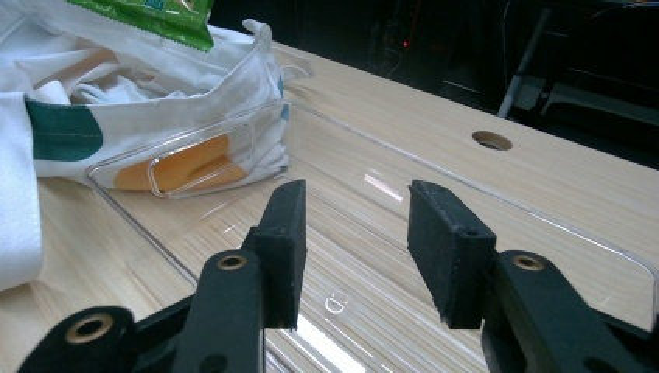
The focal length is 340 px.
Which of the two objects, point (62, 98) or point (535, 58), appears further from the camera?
point (535, 58)

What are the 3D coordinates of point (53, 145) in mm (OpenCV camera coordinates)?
(-197, -29, 240)

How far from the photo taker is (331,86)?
523 millimetres

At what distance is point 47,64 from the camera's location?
14.19 inches

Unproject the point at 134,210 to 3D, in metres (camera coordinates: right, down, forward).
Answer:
(-0.157, 0.020, 0.272)

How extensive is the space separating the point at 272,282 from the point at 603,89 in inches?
63.66

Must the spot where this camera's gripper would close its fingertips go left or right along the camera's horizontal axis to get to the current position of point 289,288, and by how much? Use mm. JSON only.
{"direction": "left", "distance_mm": 18}

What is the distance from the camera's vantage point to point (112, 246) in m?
0.242

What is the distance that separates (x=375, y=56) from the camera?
6.567ft

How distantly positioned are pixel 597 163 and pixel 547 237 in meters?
0.188

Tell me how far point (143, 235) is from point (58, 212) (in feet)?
0.253

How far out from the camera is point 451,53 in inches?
77.05

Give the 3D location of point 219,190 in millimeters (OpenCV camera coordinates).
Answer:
(-96, 4, 297)

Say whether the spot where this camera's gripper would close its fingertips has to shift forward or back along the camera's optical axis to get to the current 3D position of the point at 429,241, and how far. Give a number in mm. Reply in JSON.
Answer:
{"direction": "back", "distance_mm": 24}

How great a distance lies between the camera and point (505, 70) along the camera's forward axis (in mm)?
1762

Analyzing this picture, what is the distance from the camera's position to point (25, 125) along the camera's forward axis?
0.725 ft

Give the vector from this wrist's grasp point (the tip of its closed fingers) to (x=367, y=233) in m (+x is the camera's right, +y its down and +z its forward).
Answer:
(0.022, 0.032, 0.161)

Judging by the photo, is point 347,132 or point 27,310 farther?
point 347,132

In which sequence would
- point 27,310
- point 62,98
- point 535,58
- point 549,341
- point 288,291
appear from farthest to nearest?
point 535,58 > point 62,98 > point 27,310 > point 288,291 > point 549,341

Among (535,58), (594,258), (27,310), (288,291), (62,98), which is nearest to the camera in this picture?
(288,291)

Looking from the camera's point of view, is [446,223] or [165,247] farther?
[165,247]

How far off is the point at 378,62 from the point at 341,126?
5.817ft

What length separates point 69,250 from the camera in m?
0.236

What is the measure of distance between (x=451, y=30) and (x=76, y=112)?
1890 mm

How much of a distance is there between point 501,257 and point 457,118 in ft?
1.443

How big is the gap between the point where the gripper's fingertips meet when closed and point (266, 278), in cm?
4.6

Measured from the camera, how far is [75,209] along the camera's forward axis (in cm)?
26.9
